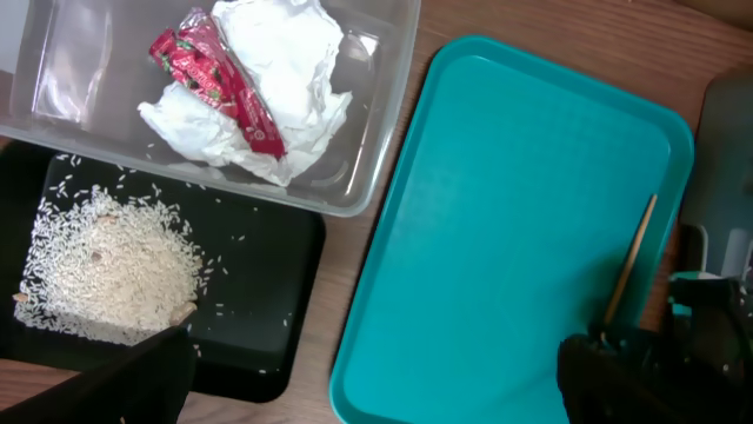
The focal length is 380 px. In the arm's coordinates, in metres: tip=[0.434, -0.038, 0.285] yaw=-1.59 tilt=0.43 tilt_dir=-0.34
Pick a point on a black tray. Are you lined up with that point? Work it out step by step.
Black tray: at (277, 271)
Spot straight below the gripper: (334, 232)
Gap right in the image ≈ -0.056 m
Gap up in the image ≈ -0.039 m
Image right, in the arm's axes = (cos(yaw), sin(yaw)) = (cos(-1.59), sin(-1.59)) = (-0.019, -1.000)
Image up, in the arm's axes = (-sin(yaw), cos(yaw)) = (1.000, -0.019)
Move = gap right * image right + gap up * image up = -0.056 * (-0.019, -1.000) + (-0.039) * (1.000, -0.019) = (-0.038, 0.057) m
New position = tip + move = (0.434, -0.038) + (-0.038, 0.057) = (0.396, 0.019) m
Length of the move = sqrt((-0.038)^2 + 0.057^2) = 0.069 m
Lined up (within 0.02 m)? 0.069 >= 0.02, so no
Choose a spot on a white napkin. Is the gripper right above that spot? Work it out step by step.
White napkin: at (282, 59)
Spot straight below the gripper: (334, 232)
Gap right in the image ≈ -0.048 m
Gap up in the image ≈ 0.154 m
Image right, in the arm's axes = (cos(yaw), sin(yaw)) = (cos(-1.59), sin(-1.59)) = (-0.019, -1.000)
Image up, in the arm's axes = (-sin(yaw), cos(yaw)) = (1.000, -0.019)
Move = gap right * image right + gap up * image up = -0.048 * (-0.019, -1.000) + 0.154 * (1.000, -0.019) = (0.155, 0.045) m
New position = tip + move = (0.434, -0.038) + (0.155, 0.045) = (0.589, 0.007) m
Length of the move = sqrt(0.155^2 + 0.045^2) = 0.161 m
Lined up (within 0.02 m)? 0.161 >= 0.02, so no
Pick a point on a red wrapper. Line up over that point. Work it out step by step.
Red wrapper: at (218, 77)
Spot straight below the gripper: (334, 232)
Gap right in the image ≈ -0.103 m
Gap up in the image ≈ 0.137 m
Image right, in the arm's axes = (cos(yaw), sin(yaw)) = (cos(-1.59), sin(-1.59)) = (-0.019, -1.000)
Image up, in the arm's axes = (-sin(yaw), cos(yaw)) = (1.000, -0.019)
Move = gap right * image right + gap up * image up = -0.103 * (-0.019, -1.000) + 0.137 * (1.000, -0.019) = (0.139, 0.100) m
New position = tip + move = (0.434, -0.038) + (0.139, 0.100) = (0.573, 0.062) m
Length of the move = sqrt(0.139^2 + 0.100^2) = 0.171 m
Lined up to begin with (within 0.02 m)? 0.171 >= 0.02, so no
